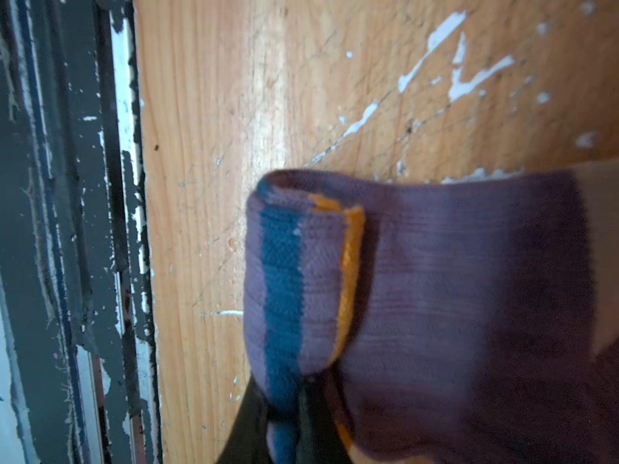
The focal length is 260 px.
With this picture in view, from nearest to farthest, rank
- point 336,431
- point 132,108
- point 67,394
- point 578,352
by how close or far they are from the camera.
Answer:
point 336,431, point 578,352, point 132,108, point 67,394

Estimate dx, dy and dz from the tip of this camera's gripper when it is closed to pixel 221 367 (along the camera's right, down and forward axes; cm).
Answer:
(-3.1, 1.2, 2.5)

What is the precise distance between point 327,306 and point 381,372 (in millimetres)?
40

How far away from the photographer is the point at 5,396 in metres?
0.173

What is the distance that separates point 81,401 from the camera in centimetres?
15.5

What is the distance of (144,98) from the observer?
101 mm

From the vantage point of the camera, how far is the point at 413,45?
80 millimetres

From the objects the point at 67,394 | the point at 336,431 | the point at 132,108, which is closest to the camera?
the point at 336,431

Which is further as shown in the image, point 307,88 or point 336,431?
point 307,88

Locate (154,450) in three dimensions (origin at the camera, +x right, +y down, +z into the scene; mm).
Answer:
(-94, 123, 150)

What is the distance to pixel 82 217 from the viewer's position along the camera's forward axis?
126 millimetres

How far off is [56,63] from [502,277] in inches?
7.87

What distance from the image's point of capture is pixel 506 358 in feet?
0.290

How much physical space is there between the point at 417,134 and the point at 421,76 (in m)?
0.016

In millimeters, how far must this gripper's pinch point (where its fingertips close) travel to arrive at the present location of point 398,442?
50

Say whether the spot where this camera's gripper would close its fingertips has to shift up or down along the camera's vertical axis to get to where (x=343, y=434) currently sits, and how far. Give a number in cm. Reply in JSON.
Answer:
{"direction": "down", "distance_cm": 2.1}

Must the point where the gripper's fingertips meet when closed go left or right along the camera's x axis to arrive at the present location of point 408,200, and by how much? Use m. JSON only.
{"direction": "right", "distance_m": 0.041}

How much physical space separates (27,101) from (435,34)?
0.184m

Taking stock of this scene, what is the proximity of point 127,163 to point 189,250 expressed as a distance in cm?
5.0

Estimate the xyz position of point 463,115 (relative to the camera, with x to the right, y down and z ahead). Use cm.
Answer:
(4.5, -3.3, 8.1)

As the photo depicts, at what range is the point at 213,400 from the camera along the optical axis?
0.126 metres

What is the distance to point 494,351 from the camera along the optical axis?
8.8cm

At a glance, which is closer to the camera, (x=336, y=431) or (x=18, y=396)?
(x=336, y=431)

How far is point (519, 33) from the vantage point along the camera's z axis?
7.5 cm

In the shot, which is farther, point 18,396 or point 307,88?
point 18,396

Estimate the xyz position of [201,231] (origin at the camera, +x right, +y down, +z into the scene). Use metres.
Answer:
(-0.047, 0.000, 0.108)

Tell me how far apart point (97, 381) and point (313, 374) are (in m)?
0.158
